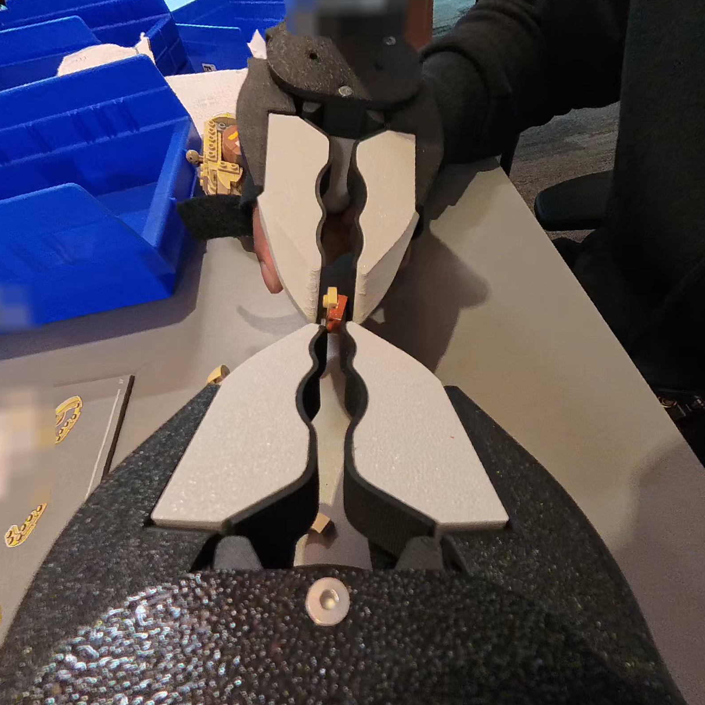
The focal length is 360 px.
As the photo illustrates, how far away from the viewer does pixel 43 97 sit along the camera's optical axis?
31.5 centimetres

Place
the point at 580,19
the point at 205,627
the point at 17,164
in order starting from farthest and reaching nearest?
the point at 17,164, the point at 580,19, the point at 205,627

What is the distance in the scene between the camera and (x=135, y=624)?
0.045 metres

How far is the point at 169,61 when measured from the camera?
0.543 meters

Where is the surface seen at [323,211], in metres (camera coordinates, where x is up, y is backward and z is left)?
(0.057, -0.146, 0.012)

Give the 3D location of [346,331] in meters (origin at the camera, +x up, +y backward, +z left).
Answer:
(0.007, -0.118, 0.002)

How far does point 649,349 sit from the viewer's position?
21.7 centimetres

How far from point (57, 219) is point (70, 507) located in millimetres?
166

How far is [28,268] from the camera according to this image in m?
0.231

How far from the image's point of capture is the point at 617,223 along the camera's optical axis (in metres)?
0.260

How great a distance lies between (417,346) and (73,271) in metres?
0.239

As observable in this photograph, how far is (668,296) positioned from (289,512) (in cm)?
21.3

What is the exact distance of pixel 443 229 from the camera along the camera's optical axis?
28.2 centimetres

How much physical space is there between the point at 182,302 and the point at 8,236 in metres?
0.106

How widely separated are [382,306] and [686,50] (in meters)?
0.191

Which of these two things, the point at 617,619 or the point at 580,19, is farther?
the point at 580,19

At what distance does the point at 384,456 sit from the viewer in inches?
2.96

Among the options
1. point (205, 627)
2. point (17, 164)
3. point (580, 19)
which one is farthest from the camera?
point (17, 164)

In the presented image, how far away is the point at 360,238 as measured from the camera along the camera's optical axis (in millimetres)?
146

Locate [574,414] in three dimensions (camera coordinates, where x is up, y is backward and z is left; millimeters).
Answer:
(-32, -190, -113)

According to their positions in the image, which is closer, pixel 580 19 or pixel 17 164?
pixel 580 19

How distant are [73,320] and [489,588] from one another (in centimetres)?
34.4
